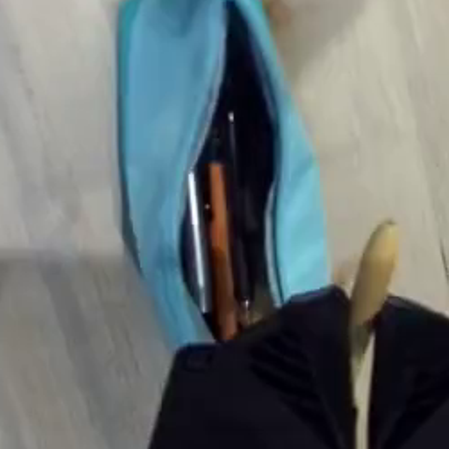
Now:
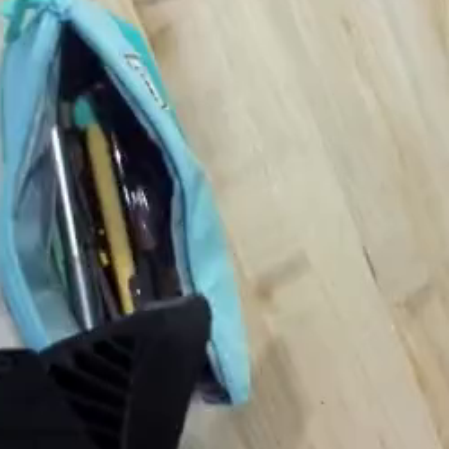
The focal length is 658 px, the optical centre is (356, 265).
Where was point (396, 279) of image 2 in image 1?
out of view
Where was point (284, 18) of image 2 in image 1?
out of view
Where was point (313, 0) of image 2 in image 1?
out of view
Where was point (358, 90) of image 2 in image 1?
out of view
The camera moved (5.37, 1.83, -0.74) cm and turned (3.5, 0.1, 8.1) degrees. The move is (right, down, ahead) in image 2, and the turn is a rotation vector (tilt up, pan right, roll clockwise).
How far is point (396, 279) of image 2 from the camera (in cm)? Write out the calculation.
Match in image 1: out of view, so can't triangulate
Estimated depth ≈ 48.5 cm
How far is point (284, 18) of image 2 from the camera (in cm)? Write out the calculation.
Match in image 1: out of view, so can't triangulate
Estimated depth ≈ 45.5 cm
